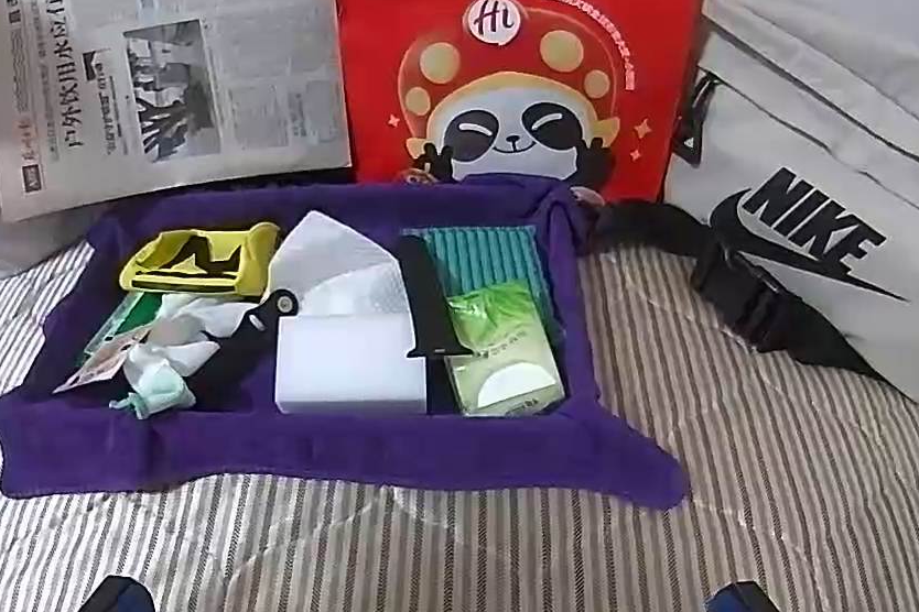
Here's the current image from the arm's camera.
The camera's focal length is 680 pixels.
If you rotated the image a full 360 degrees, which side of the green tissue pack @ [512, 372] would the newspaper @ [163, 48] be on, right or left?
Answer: left
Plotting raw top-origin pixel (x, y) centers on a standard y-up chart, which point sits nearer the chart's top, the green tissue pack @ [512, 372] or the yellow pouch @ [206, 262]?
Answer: the green tissue pack
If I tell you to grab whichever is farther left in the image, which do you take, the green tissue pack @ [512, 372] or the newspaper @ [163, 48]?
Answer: the newspaper
